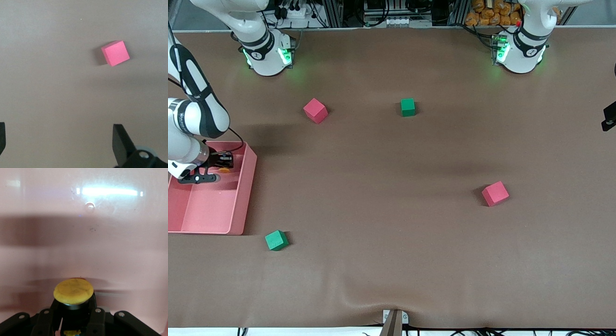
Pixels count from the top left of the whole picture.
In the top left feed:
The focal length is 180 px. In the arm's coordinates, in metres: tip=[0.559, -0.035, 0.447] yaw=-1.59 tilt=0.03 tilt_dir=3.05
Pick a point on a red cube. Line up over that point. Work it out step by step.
Red cube: at (115, 53)
Going straight down, the gripper lands at: (68, 68)
Offset right in the image ≈ 0.143 m
Offset up in the image ≈ 0.051 m
Image right, in the arm's axes = (cos(yaw), sin(yaw)) = (cos(-1.59), sin(-1.59)) = (-0.019, -1.000)
Image up, in the arm's axes = (-sin(yaw), cos(yaw)) = (1.000, -0.019)
Move = offset right × image right + offset up × image up = 0.143 × (-0.019, -1.000) + 0.051 × (1.000, -0.019) = (0.048, -0.144) m
Goal = tip + move = (0.559, -0.035) + (0.048, -0.144) = (0.607, -0.179) m
Length of the move = √(0.048² + (-0.144)²) = 0.152 m
Lined up before the move (within 0.02 m)? 0.152 ≥ 0.02, so no
